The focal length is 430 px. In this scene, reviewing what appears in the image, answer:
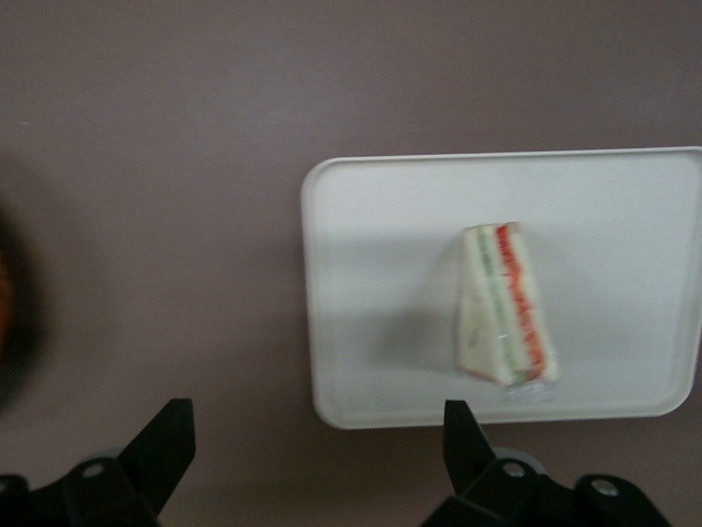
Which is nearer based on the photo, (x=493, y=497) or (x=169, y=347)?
(x=493, y=497)

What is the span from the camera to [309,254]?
1.292ft

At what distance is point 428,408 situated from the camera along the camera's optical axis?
43.0 cm

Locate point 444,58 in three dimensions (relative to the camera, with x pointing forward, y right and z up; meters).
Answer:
(0.357, 0.077, 0.178)

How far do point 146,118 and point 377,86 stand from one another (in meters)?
0.203

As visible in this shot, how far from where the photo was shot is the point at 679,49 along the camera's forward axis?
0.356 metres

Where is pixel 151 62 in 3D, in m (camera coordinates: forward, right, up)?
(0.358, -0.171, 0.175)

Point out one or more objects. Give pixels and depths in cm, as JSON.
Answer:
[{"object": "sandwich", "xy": [505, 313], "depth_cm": 33.3}, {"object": "cream tray", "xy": [373, 276], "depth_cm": 39.8}]

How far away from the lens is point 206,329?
1.354 ft

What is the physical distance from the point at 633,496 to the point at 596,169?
35.3 centimetres

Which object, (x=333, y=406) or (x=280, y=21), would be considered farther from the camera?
(x=333, y=406)

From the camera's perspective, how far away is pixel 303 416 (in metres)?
0.434

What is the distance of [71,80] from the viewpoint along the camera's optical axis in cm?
36.1

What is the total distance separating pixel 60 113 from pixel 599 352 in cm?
54.5

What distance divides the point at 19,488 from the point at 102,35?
0.376 meters

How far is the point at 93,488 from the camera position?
0.098 meters

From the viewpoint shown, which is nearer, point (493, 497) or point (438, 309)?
point (493, 497)

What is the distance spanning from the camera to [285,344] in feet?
1.365
